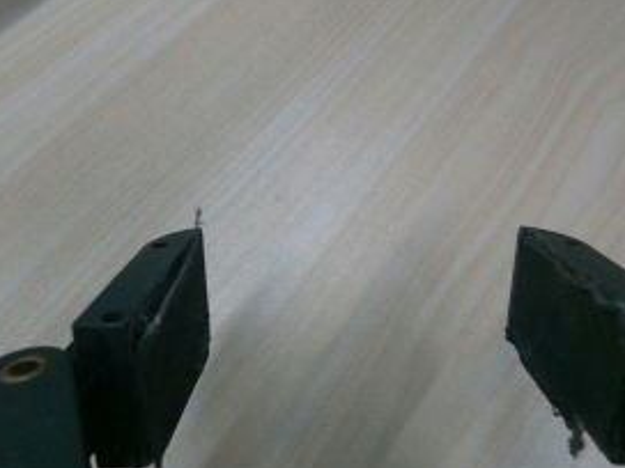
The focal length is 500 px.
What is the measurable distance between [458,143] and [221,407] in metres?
0.097

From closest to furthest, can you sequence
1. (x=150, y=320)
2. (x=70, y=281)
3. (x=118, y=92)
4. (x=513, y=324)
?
(x=150, y=320), (x=513, y=324), (x=70, y=281), (x=118, y=92)

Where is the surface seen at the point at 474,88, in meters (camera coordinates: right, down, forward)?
(0.051, -0.046, 0.154)

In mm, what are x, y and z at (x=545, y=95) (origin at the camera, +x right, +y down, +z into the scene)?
(73, -44, 154)

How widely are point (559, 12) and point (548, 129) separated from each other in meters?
0.051

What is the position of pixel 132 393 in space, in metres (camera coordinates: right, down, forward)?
(-0.024, 0.021, 0.066)

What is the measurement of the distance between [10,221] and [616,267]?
13.8cm

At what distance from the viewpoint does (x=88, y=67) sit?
151 mm

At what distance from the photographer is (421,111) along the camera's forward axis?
0.150 m

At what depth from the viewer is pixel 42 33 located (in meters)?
0.155

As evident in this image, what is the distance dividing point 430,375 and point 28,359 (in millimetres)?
87

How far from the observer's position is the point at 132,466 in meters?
0.069

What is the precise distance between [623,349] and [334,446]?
68 millimetres

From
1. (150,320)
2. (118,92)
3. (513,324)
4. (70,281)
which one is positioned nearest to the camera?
(150,320)

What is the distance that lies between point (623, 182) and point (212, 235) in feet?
0.390

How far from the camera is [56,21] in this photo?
0.516 feet

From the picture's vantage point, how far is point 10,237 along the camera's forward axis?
0.129 meters

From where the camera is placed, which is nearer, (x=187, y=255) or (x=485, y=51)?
(x=187, y=255)

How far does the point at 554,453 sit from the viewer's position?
11.4cm

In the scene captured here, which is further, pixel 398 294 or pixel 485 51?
pixel 485 51

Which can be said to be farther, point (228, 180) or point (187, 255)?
point (228, 180)

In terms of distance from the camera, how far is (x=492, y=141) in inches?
5.77

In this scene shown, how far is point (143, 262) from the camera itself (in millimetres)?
80
